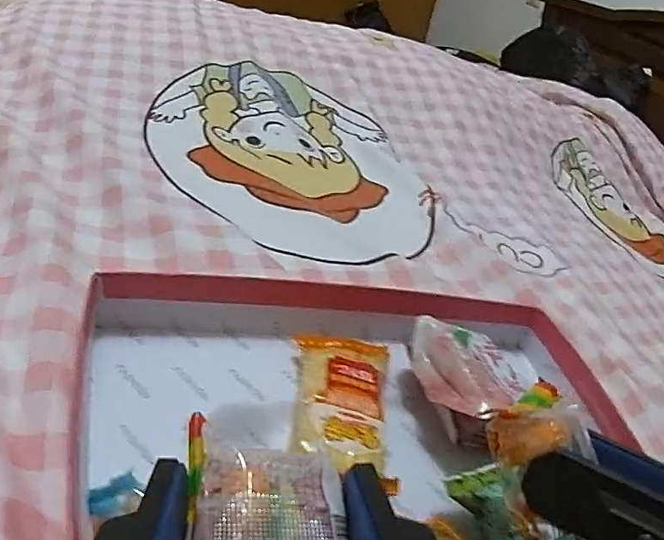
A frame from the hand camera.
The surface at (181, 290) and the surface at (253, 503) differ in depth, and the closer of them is the surface at (253, 503).
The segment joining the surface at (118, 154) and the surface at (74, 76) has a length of 16cm.
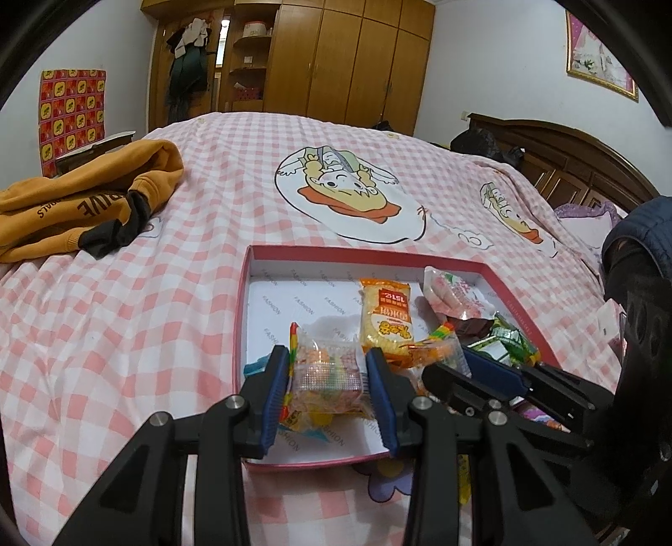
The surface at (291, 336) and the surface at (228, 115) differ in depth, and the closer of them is the surface at (291, 336).
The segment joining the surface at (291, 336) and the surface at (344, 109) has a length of 274cm.
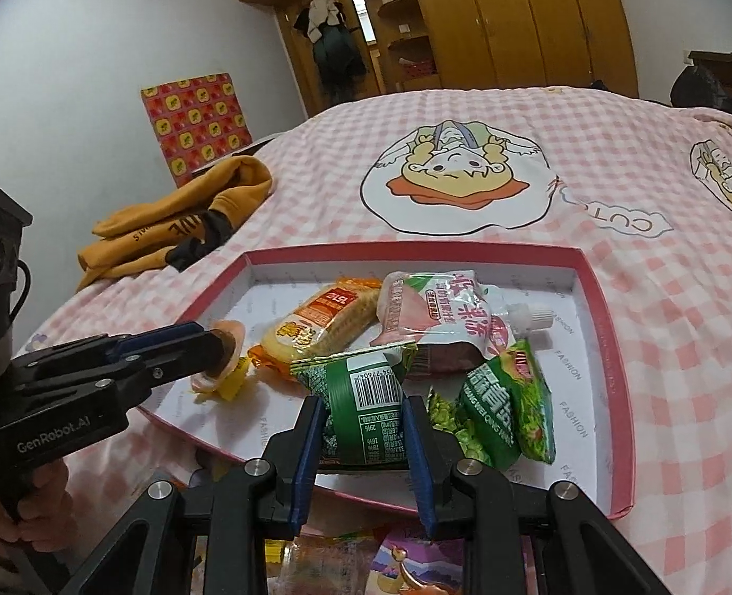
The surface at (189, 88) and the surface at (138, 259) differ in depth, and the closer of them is the surface at (138, 259).
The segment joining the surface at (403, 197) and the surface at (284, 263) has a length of 20cm.
